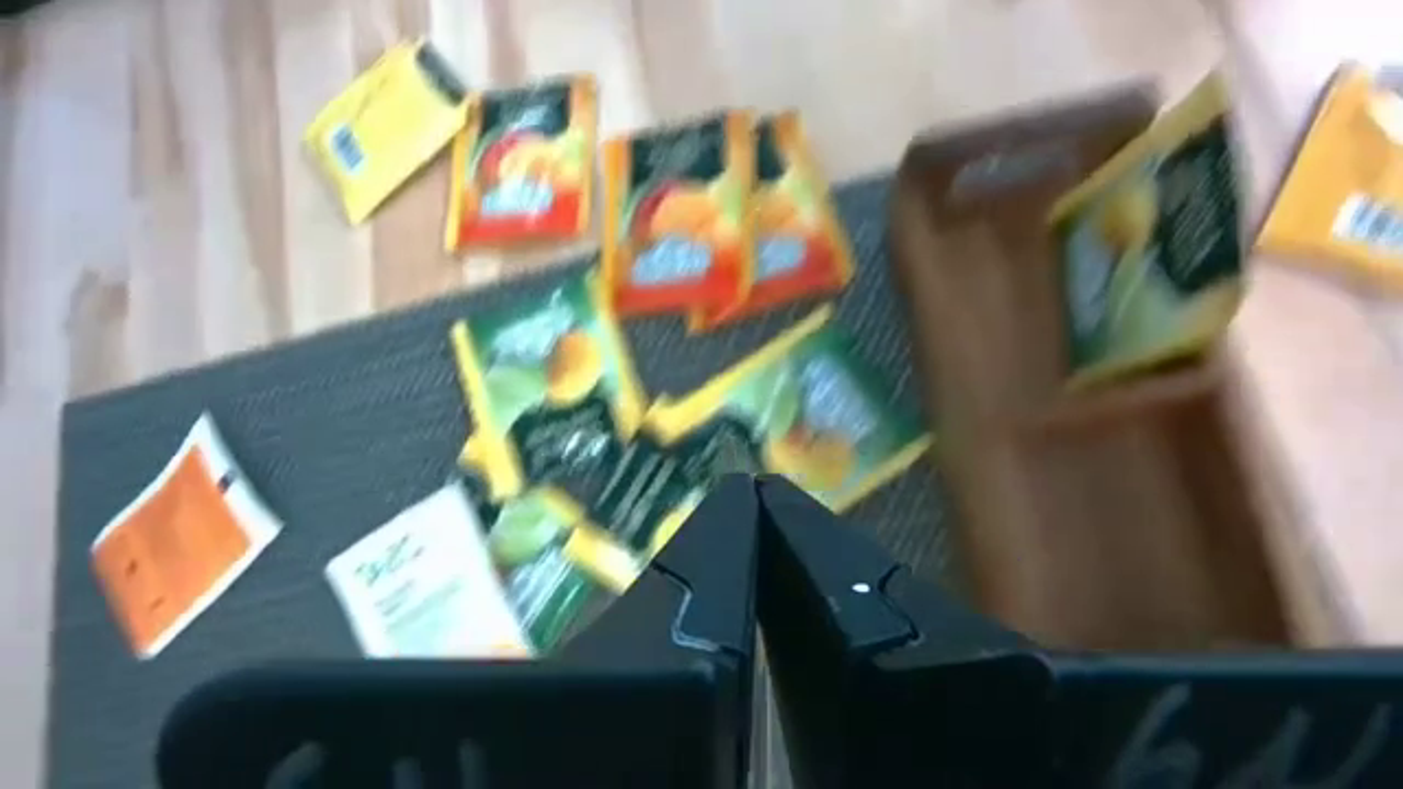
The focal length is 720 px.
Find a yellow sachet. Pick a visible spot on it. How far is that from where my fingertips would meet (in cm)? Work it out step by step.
Where the fingertips would meet: pixel (765, 514), depth ~ 10.9 cm
Yellow sachet: pixel (386, 123), depth ~ 33.0 cm
Ahead = object depth - fingertip depth = 33.0 - 10.9 = 22.1 cm
Right of the fingertips ~ -15.4 cm
Down from the fingertips ~ -14.3 cm
Total distance = sqrt(ahead**2 + right**2 + down**2) = sqrt(22.1**2 + (-15.4)**2 + (-14.3)**2) = 30.5 cm
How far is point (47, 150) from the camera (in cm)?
38.1
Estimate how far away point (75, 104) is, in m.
0.385
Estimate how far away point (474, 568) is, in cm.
26.5
